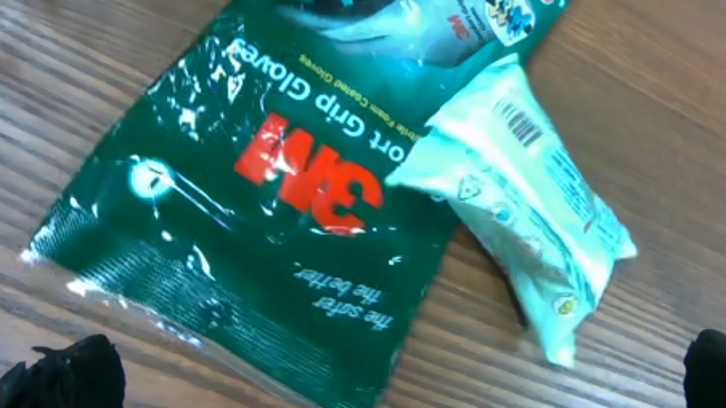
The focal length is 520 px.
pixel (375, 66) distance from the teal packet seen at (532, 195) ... 9 centimeters
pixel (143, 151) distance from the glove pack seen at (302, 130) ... 6 centimeters
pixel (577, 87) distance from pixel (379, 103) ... 13 centimeters
